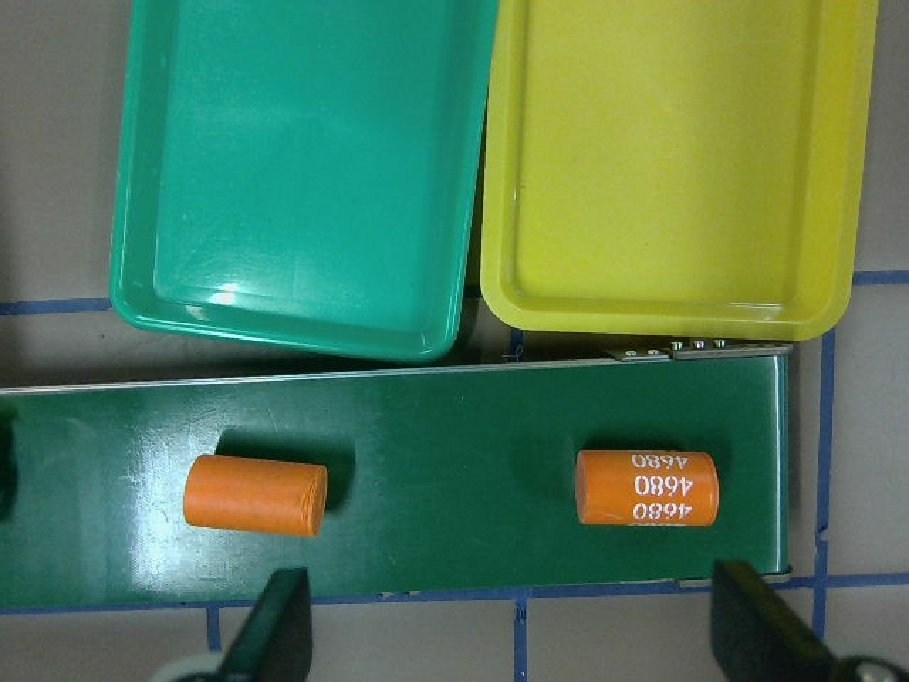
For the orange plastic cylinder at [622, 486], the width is 46 millimeters.
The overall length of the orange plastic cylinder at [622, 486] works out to 87 millimeters.
